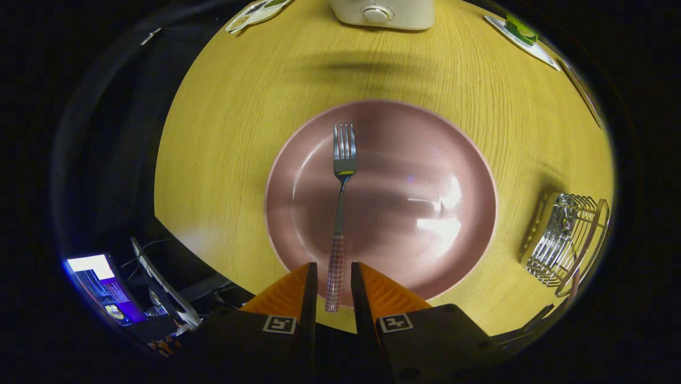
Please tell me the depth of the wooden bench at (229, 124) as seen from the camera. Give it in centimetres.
22.9 centimetres from the camera.
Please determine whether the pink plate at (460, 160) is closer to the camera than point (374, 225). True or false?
true
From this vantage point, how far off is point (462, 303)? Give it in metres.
Roughly 0.158 metres.
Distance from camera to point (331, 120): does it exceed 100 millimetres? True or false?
true
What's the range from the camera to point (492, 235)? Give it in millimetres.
Around 125 millimetres.
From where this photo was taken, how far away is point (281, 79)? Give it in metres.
About 0.203 metres.
